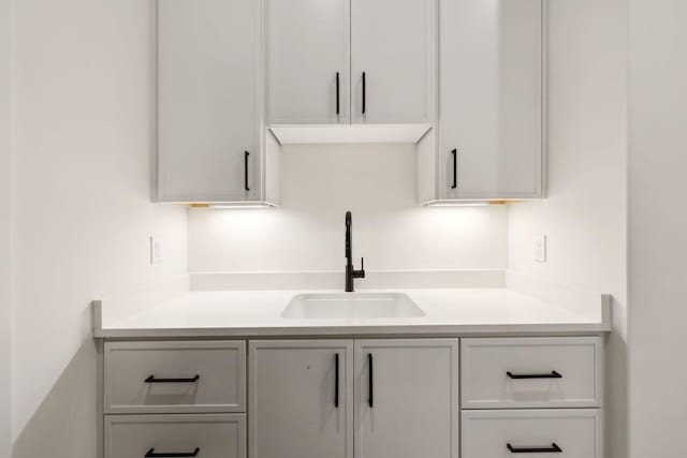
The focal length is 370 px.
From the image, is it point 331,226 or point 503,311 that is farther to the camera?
point 331,226

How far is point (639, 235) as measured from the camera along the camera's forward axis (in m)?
1.21

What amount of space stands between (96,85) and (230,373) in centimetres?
108

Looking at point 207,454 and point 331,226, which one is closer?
point 207,454

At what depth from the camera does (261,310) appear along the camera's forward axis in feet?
4.99

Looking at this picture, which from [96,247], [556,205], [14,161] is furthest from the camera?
[556,205]

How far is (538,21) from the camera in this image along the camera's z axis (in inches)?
63.6

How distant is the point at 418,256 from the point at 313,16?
4.13 feet

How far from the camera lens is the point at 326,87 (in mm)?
1604

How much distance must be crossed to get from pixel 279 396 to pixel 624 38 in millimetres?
1646

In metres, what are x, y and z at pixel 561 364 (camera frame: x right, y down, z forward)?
(0.76, 0.47, 1.30)

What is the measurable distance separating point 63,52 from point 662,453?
88.6 inches

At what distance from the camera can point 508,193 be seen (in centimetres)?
162

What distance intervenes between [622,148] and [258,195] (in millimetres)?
1342

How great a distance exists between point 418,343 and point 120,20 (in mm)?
1615

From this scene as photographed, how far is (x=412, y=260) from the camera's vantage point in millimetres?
2025

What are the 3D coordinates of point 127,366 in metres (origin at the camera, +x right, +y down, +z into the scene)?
(-0.74, 0.47, 1.27)

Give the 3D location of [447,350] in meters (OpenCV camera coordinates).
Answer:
(0.36, 0.42, 1.30)

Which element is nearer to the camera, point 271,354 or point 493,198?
point 271,354

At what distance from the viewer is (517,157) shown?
63.6 inches

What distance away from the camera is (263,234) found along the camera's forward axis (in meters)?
2.00

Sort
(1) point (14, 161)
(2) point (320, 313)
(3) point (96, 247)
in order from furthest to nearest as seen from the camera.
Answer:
1. (2) point (320, 313)
2. (3) point (96, 247)
3. (1) point (14, 161)

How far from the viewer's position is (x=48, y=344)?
1.07 metres
